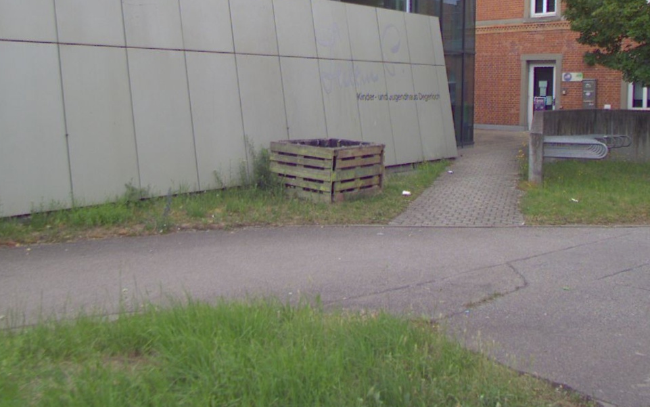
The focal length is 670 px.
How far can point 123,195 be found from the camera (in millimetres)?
8576

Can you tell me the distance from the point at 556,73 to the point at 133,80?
19.0m

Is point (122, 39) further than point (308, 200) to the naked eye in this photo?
No

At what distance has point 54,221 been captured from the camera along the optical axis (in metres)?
7.60

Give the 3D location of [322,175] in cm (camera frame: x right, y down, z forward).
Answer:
(-6, -39, 992)

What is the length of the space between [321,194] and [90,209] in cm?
340

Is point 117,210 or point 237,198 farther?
point 237,198

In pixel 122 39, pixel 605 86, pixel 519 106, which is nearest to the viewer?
pixel 122 39

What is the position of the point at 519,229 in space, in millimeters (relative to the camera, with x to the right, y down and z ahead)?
(2428, 302, 8799)

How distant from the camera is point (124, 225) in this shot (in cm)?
774

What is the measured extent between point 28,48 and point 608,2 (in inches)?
461

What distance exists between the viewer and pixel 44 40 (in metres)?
7.88

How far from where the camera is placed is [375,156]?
10.7 m

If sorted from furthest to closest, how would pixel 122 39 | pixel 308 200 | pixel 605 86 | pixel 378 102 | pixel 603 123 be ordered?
pixel 605 86
pixel 603 123
pixel 378 102
pixel 308 200
pixel 122 39

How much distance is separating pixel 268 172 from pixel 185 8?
2696 mm

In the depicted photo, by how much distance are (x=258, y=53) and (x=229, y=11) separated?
2.70 feet

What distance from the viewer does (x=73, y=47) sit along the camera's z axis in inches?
322

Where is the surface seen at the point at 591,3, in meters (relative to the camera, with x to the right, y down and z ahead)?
(5.99, -4.34, 15.25)

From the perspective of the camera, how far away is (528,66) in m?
24.7

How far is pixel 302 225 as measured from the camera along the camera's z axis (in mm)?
8335

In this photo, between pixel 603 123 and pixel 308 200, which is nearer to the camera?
pixel 308 200

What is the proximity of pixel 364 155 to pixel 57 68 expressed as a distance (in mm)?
4713

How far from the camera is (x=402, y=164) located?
1325cm
